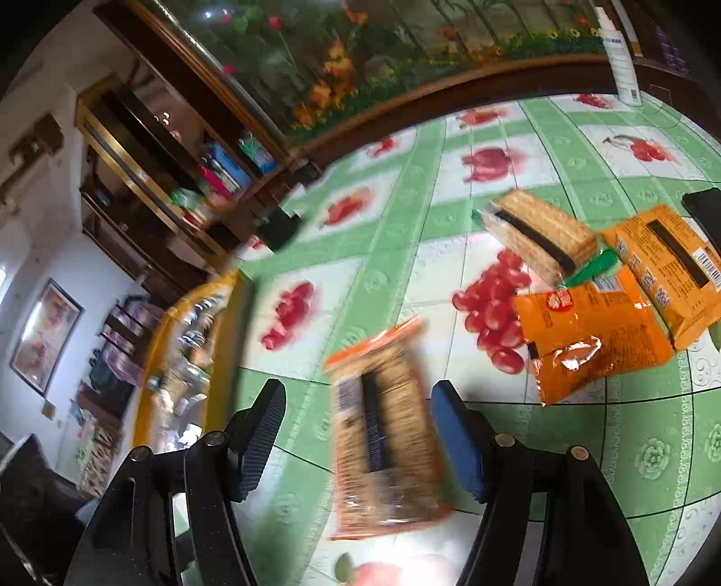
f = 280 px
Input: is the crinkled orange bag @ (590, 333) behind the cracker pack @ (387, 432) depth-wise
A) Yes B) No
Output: B
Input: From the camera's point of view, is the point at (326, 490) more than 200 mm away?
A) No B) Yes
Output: A
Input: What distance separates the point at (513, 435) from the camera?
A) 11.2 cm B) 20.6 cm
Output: A
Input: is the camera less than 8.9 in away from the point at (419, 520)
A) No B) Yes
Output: B
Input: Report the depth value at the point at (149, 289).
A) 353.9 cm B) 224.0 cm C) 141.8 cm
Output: A
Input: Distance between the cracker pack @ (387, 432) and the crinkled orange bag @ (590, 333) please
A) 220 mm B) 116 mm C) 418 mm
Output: B
